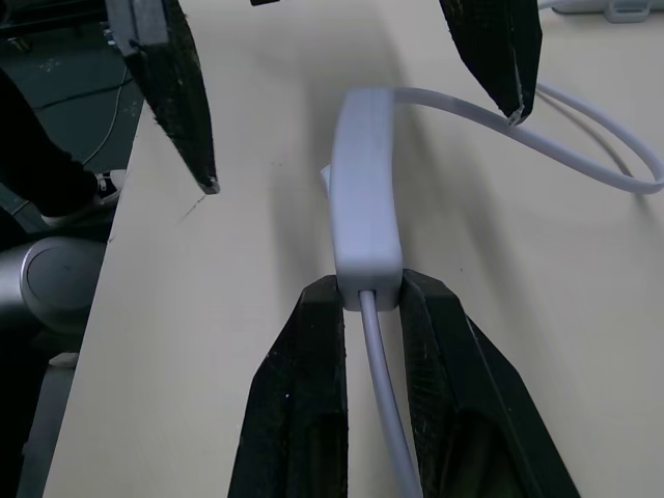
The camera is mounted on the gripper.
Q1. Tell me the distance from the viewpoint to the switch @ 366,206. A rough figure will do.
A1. 9 centimeters

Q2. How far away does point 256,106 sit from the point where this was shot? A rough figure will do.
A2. 23 centimeters

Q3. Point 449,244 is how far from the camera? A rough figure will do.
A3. 17 centimeters

